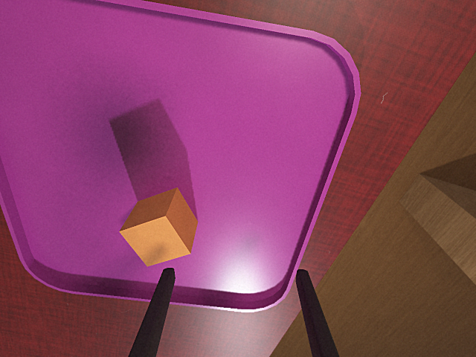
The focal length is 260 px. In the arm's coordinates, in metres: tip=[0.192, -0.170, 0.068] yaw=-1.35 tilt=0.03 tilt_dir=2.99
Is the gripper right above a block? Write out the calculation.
Block: pixel (161, 227)
Spot straight below the gripper: (237, 193)
Gap right in the picture ~ -0.055 m
Gap up in the picture ~ -0.006 m
Picture right, in the arm's axes = (cos(yaw), sin(yaw)) = (cos(-1.35), sin(-1.35)) = (0.219, -0.976)
Picture up, in the arm's axes = (-sin(yaw), cos(yaw)) = (0.976, 0.219)
Move = gap right * picture right + gap up * picture up = -0.055 * (0.219, -0.976) + (-0.006) * (0.976, 0.219) = (-0.018, 0.052) m
Target = tip + move = (0.192, -0.170) + (-0.018, 0.052) = (0.174, -0.118) m
Length of the move = sqrt((-0.018)**2 + 0.052**2) = 0.055 m
Lined up (within 0.02 m)? 0.055 >= 0.02, so no
